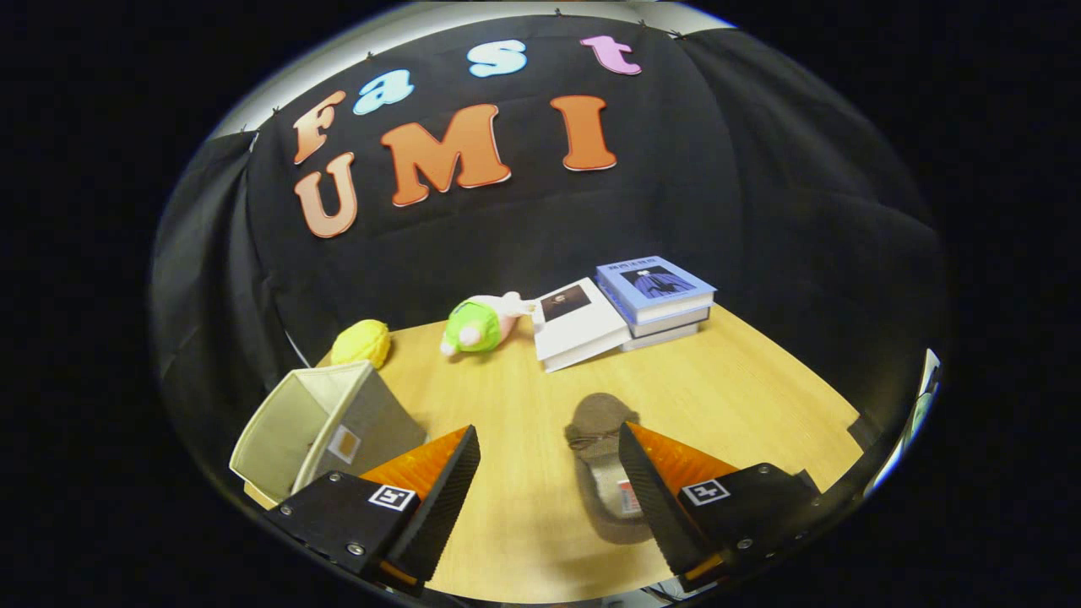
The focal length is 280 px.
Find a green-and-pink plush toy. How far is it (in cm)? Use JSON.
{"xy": [477, 325], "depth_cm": 50.6}
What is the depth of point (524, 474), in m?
0.285
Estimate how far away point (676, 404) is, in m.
0.338
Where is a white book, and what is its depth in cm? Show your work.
Pixel: (583, 325)
Opposite edges: (535, 340), (612, 307)
Size in pixels = √((612 − 535)² + (340 − 307)²) = 84 px
Real size ≈ 16.3 cm
Distance = focal length × real size ÷ size in pixels = 280 × 16.3 ÷ 84 = 54.3 cm
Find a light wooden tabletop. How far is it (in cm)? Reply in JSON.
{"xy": [524, 405], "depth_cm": 41.1}
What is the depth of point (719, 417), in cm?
28.8
